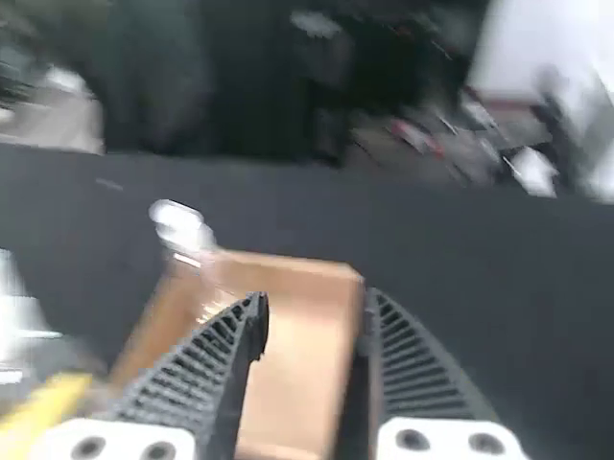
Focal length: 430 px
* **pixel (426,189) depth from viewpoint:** 18 inches
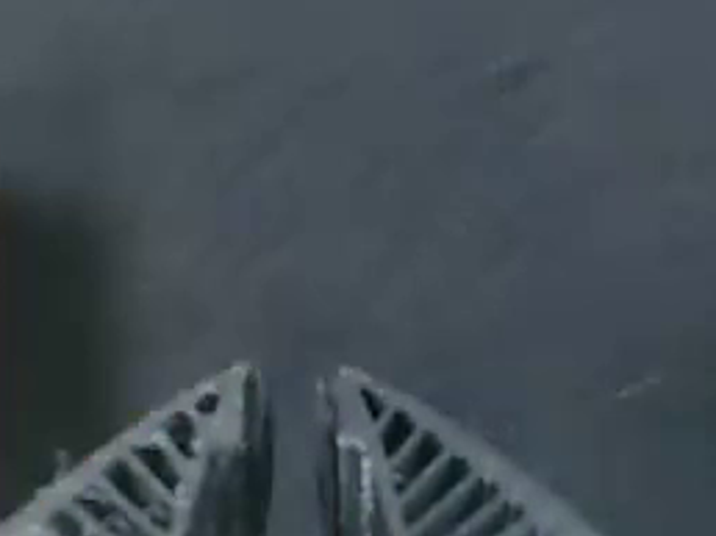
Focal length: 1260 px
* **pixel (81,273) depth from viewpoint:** 11 inches
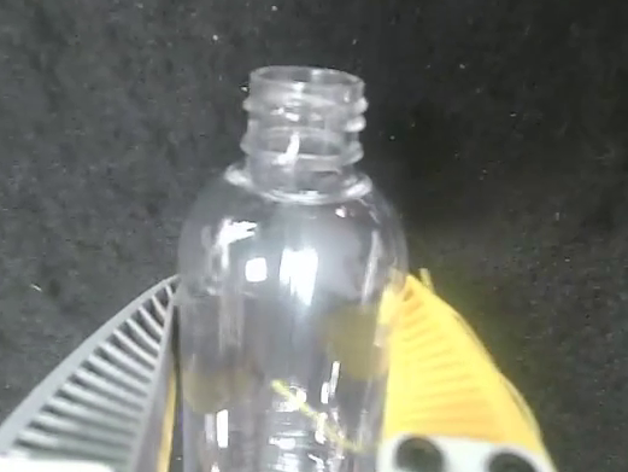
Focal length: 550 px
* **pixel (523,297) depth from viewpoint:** 6 inches
